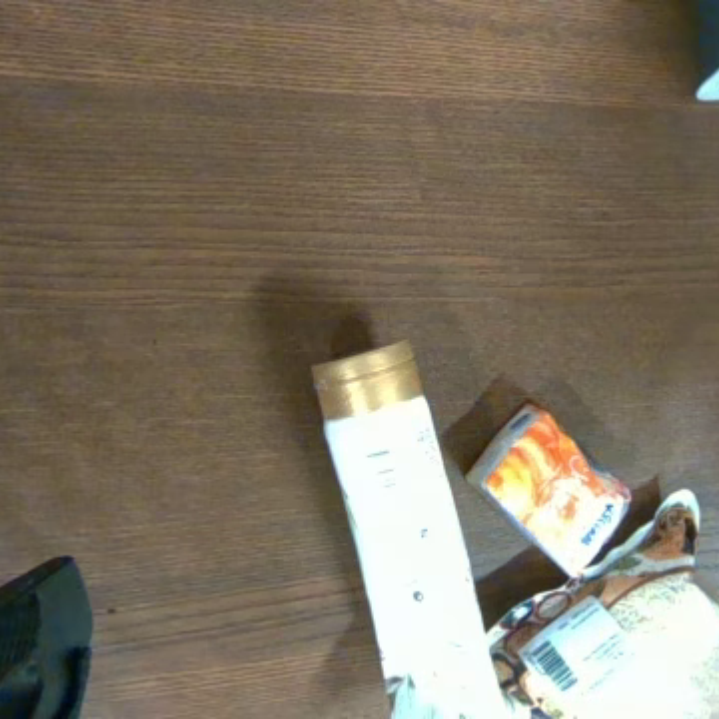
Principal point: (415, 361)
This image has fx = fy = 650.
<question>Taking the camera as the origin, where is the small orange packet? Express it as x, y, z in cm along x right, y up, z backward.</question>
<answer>(6.9, -6.3, -32.4)</answer>
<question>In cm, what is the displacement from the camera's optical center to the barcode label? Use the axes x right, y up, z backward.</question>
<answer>(9.9, -13.9, -32.1)</answer>
